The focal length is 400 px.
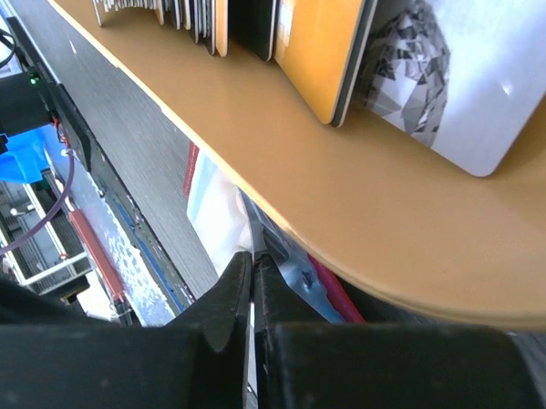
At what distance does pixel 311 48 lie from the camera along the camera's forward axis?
3.12 inches

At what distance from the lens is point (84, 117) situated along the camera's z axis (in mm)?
385

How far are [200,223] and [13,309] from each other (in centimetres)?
10.2

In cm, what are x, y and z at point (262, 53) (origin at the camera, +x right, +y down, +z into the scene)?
(-0.2, -3.6, 9.6)

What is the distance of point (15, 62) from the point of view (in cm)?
47.8

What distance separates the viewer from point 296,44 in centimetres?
8.4

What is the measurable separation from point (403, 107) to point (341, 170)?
0.017 m

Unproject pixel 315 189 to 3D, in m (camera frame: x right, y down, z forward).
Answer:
(0.007, -0.003, 0.069)

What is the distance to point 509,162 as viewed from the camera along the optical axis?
2.65 inches

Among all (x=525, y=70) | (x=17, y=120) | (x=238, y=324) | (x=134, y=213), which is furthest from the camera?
(x=17, y=120)

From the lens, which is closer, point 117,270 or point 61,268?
point 117,270

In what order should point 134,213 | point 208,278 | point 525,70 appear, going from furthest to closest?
point 134,213, point 208,278, point 525,70

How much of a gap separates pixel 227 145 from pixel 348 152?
0.077ft

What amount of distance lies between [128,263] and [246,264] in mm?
502

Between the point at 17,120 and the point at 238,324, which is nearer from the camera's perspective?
the point at 238,324

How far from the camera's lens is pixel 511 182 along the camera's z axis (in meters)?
0.065

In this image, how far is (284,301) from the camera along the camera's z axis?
0.307 ft

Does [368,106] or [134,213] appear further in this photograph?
[134,213]

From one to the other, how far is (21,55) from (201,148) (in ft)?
1.676

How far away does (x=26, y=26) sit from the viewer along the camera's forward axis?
0.423 meters

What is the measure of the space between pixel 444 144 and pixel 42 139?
899 millimetres

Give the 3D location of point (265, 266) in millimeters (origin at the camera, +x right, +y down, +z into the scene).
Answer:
(-2, 19, 123)

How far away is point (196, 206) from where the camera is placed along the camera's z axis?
189 millimetres
